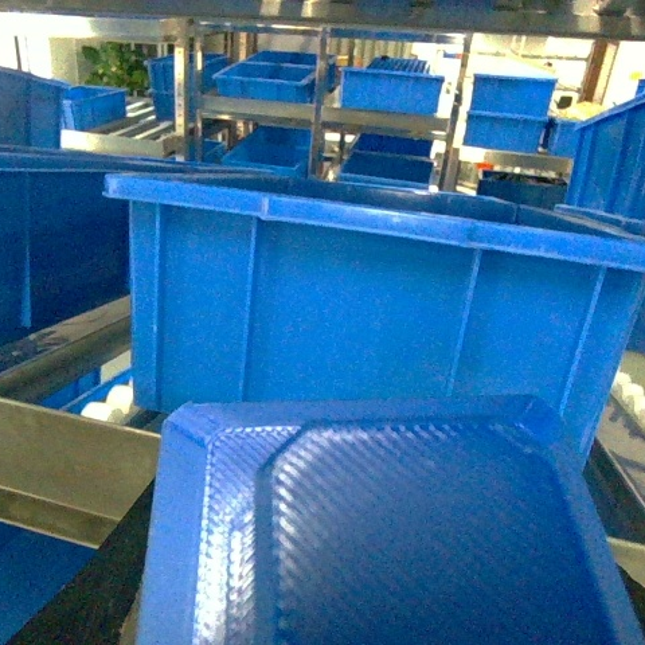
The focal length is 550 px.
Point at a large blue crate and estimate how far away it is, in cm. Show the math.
Location: (289, 289)
Opposite edges: (132, 284), (628, 334)
Size in the image = sqrt((628 - 132)^2 + (334 - 284)^2) = 499 px
Actual size: about 30.6 cm
Depth = focal length * actual size / size in the image = 550 * 30.6 / 499 = 33.7 cm
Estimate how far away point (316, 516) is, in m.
0.076
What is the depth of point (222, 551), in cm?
7.3
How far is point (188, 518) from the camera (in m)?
0.078
